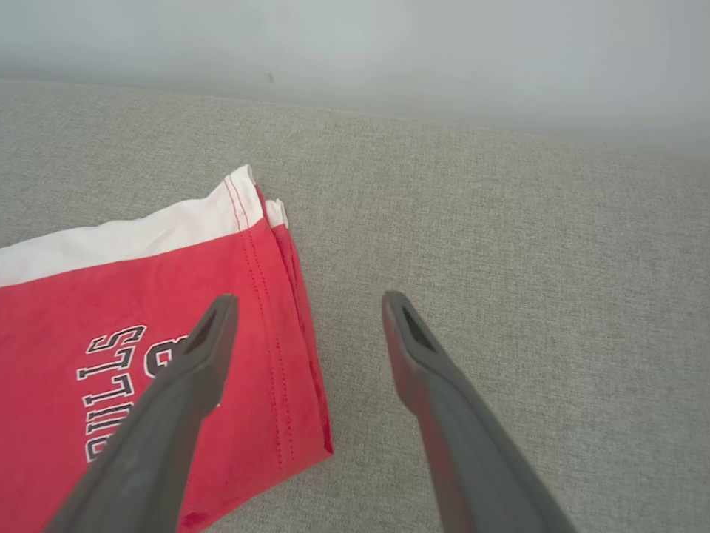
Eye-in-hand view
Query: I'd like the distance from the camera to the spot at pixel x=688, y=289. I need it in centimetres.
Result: 20.9 cm.
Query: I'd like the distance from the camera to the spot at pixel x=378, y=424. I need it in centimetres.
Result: 17.3 cm.
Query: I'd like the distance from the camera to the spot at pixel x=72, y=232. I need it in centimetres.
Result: 21.8 cm.
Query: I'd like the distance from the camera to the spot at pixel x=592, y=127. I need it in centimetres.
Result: 38.5 cm.
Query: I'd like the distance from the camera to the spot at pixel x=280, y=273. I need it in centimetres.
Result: 20.2 cm.
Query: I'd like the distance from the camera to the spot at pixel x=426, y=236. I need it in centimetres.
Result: 22.2 cm.
